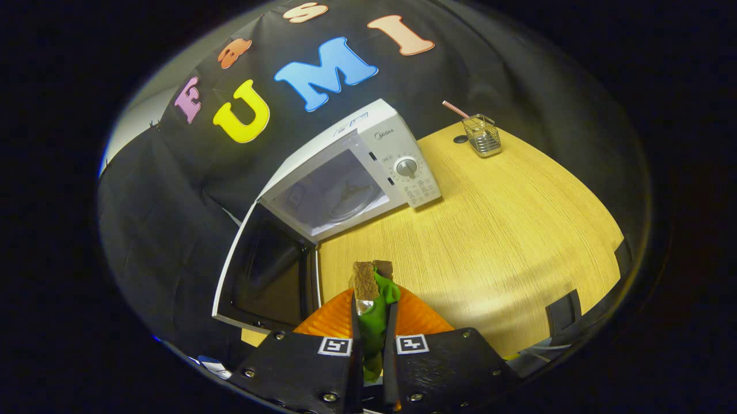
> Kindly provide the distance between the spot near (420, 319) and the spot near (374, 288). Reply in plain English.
Best guess: 4.1 centimetres.
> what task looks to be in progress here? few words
Probably putting the held item into the microwave.
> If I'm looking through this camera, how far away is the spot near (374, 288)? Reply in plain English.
It's roughly 11.8 centimetres from the lens.
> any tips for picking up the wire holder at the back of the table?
Grip it gently by its sides and keep it upright so the pink stick in it doesn't fall out.
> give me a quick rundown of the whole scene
A gripper with orange fingers is holding a green and brown item over a light wood table. A white microwave stands on the table with its door open, and a small wire holder with a pink stick sits to its right. Behind them is a black cloth with big colorful letters on it.
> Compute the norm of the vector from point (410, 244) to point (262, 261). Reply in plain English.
My estimate is 30.7 centimetres.
